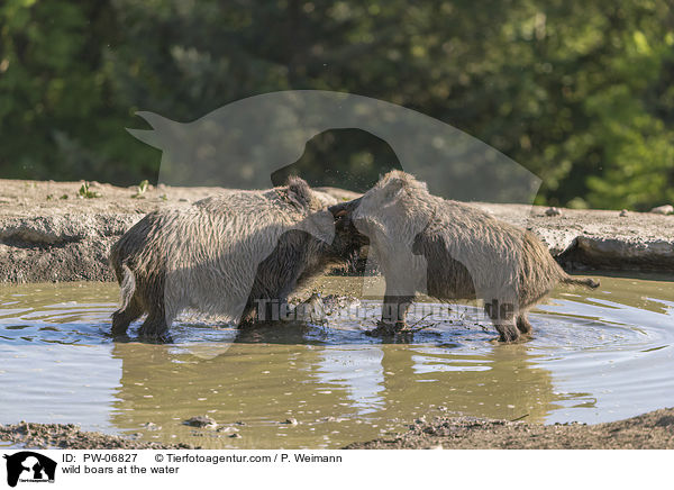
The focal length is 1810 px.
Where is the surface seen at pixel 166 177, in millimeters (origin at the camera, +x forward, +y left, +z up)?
(37500, 3518, 1405)

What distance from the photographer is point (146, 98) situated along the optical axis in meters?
37.5

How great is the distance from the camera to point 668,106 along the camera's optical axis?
129ft

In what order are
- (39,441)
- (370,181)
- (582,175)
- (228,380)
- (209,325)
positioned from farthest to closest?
(582,175) → (370,181) → (209,325) → (228,380) → (39,441)

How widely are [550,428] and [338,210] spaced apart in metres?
5.34

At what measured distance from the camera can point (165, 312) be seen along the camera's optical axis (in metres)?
13.7

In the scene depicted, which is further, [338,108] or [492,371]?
[338,108]

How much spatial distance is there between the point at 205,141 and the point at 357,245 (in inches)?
878

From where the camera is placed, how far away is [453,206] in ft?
46.9

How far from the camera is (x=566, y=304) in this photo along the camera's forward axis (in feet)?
55.7

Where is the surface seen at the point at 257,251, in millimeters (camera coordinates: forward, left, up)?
(14406, 629, -49)

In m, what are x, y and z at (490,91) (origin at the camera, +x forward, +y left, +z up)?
(38.75, -3.28, 3.28)

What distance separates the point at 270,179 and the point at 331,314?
887 inches

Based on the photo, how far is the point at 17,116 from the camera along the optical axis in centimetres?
4219

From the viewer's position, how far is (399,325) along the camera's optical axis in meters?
14.6

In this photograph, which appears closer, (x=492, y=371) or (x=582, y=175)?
(x=492, y=371)

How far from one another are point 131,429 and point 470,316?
22.0 ft

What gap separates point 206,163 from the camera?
36969mm

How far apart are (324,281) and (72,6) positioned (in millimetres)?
25612

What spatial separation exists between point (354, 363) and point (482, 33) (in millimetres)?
28972

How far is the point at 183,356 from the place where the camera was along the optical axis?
1315 centimetres

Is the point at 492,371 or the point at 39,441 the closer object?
the point at 39,441

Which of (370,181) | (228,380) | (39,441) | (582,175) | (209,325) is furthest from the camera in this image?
(582,175)
